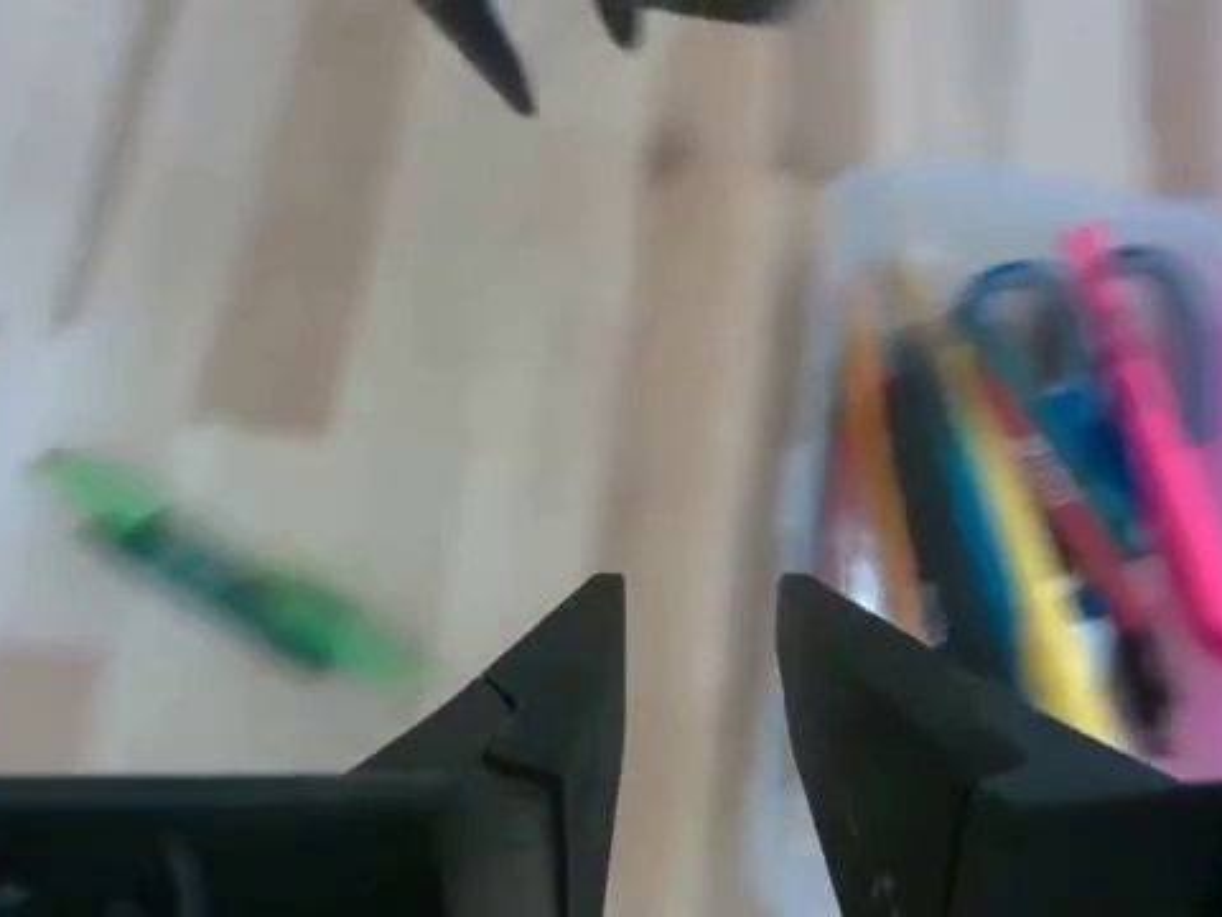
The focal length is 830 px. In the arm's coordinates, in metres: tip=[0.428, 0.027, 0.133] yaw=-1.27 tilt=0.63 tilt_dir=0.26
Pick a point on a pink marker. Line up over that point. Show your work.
Pink marker: pixel (1195, 546)
Spot straight below the gripper: (642, 659)
Gap right in the image ≈ 0.148 m
Gap up in the image ≈ 0.029 m
Image right, in the arm's axes = (cos(yaw), sin(yaw)) = (cos(-1.27), sin(-1.27)) = (0.296, -0.955)
Image up, in the arm's axes = (-sin(yaw), cos(yaw)) = (0.955, 0.296)
Move = gap right * image right + gap up * image up = 0.148 * (0.296, -0.955) + 0.029 * (0.955, 0.296) = (0.072, -0.133) m
New position = tip + move = (0.428, 0.027) + (0.072, -0.133) = (0.500, -0.106) m
Length of the move = sqrt(0.072^2 + (-0.133)^2) = 0.151 m
Lined up already (within 0.02 m)? 0.151 >= 0.02, so no
